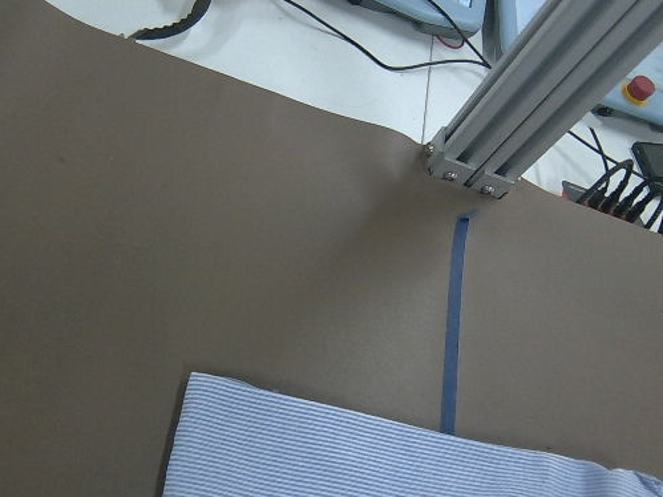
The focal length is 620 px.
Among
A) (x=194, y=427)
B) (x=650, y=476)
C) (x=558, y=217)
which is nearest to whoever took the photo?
(x=194, y=427)

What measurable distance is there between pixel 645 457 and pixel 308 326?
25.2 cm

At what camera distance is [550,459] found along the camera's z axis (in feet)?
1.295

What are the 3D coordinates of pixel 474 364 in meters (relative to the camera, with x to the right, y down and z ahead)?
(0.096, 0.078, 0.418)

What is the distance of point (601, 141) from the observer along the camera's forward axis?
0.749 metres

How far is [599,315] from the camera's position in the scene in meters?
0.476

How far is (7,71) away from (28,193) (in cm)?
9.6

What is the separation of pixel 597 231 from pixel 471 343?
17.5 centimetres

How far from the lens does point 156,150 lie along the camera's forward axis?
0.413m

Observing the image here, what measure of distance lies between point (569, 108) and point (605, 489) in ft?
0.803

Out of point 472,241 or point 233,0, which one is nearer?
point 472,241

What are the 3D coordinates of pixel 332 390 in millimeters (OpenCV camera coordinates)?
(1, 86, 374)

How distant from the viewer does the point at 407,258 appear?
1.447 feet

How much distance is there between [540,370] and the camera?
0.434m

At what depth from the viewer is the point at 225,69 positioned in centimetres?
61.2

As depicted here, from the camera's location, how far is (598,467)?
40.0cm

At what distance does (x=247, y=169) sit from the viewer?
0.431 m

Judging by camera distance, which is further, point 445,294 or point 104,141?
point 445,294

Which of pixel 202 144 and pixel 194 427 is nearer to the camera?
pixel 194 427

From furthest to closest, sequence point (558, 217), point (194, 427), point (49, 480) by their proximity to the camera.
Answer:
point (558, 217)
point (194, 427)
point (49, 480)

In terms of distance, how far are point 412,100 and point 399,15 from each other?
0.423 feet

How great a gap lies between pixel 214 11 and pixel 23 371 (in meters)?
0.452

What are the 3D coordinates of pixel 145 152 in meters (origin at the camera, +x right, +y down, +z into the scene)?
(-0.124, -0.064, 0.410)
